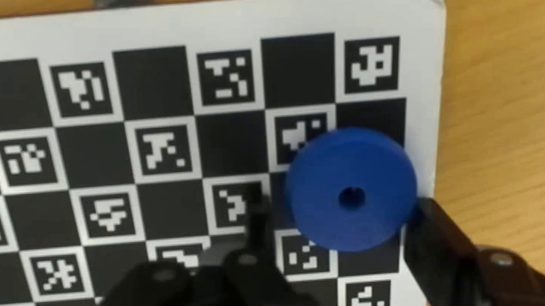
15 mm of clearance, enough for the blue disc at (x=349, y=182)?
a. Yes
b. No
b
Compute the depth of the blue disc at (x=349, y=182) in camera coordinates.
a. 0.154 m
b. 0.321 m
a
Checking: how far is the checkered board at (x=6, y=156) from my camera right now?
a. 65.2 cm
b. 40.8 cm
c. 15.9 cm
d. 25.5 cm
c
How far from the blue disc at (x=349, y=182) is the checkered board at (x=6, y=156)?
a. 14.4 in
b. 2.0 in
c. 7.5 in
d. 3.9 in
d
